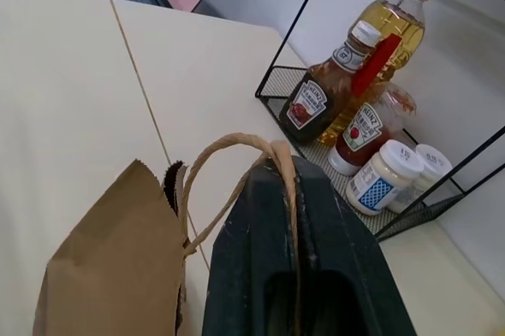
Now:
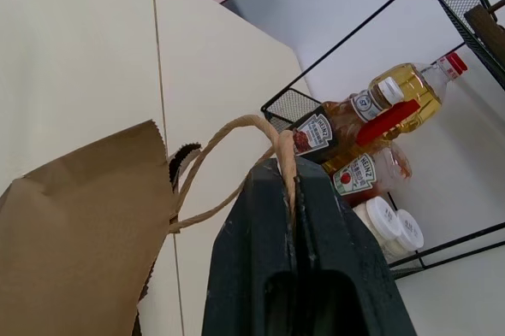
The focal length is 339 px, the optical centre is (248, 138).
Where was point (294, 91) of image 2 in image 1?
[280, 68]
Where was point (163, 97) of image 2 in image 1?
[154, 117]
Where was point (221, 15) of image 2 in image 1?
[192, 22]
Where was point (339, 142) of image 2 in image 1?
[334, 101]
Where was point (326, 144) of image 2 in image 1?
[324, 107]
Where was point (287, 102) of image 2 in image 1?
[277, 80]
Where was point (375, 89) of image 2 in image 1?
[350, 38]
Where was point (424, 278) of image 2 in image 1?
[469, 203]
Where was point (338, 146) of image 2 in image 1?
[335, 105]
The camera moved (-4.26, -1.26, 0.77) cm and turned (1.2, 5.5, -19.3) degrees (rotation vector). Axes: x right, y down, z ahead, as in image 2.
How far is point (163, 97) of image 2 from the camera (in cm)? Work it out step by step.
In image 1: (154, 117)
Lens distortion: small
Without the rotation = (154, 117) rotated by (-1.2, -5.5, 19.3) degrees = (130, 87)
Disparity in x = 130 - 163 = -33 px
Pixels from centre = 130 - 248 = -118 px
Depth = (focal length × move right - pixels from centre × move ahead) / disparity = (339 × (-4.26) - (-118) × 0.77) / (-33) = (-1444.14 - (-90.86)) / (-33) = -1353.28 / (-33) = 41.0 cm
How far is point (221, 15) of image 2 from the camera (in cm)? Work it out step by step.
In image 1: (192, 22)
Lens distortion: small
Without the rotation = (192, 22) rotated by (-1.2, -5.5, 19.3) degrees = (200, 11)
Disparity in x = 200 - 221 = -21 px
Pixels from centre = 200 - 248 = -48 px
Depth = (focal length × move right - pixels from centre × move ahead) / disparity = (339 × (-4.26) - (-48) × 0.77) / (-21) = (-1444.14 - (-36.96)) / (-21) = -1407.18 / (-21) = 67.0 cm
